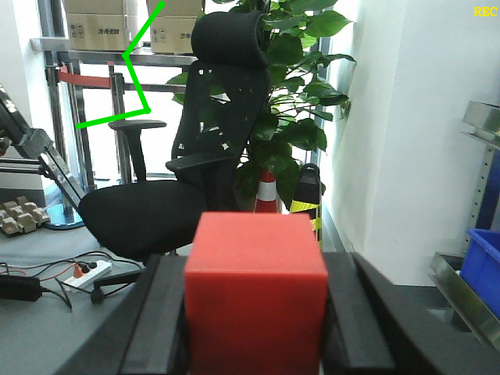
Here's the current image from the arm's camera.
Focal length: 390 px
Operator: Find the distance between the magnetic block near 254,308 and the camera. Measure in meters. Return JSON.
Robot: {"answer_m": 0.08}
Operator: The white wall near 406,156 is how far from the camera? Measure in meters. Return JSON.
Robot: {"answer_m": 1.37}
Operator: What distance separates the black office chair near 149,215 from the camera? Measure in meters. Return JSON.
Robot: {"answer_m": 1.32}
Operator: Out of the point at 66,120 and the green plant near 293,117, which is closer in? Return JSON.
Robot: {"answer": "green plant near 293,117"}
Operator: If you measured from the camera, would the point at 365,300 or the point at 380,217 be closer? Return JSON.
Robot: {"answer": "point at 365,300"}
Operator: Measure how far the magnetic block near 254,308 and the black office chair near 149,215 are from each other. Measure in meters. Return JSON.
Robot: {"answer_m": 1.29}
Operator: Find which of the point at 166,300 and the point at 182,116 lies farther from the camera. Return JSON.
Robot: {"answer": "point at 182,116"}
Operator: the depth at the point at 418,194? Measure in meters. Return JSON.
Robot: {"answer_m": 1.41}
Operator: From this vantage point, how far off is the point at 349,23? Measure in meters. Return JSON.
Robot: {"answer_m": 1.82}
